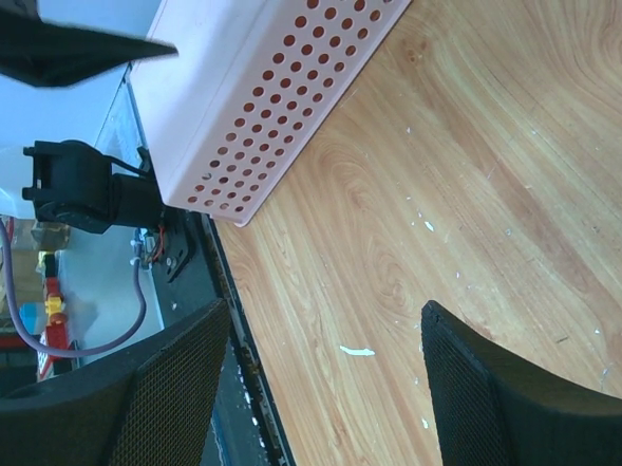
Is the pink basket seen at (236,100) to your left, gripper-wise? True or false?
True
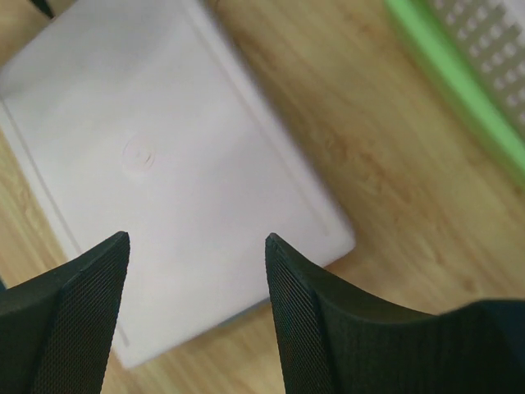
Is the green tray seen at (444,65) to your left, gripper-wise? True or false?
False
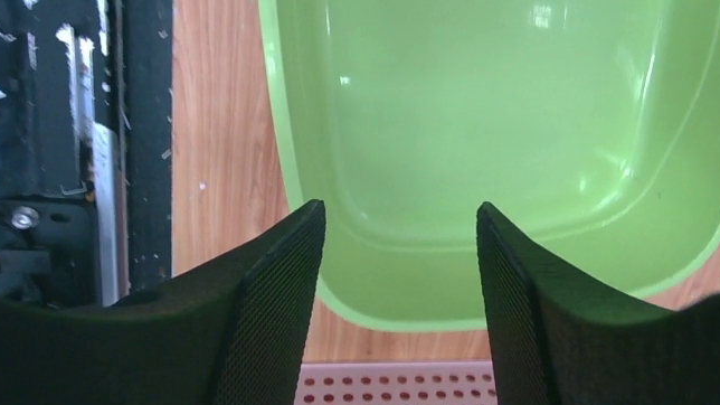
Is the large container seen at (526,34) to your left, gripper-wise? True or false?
False
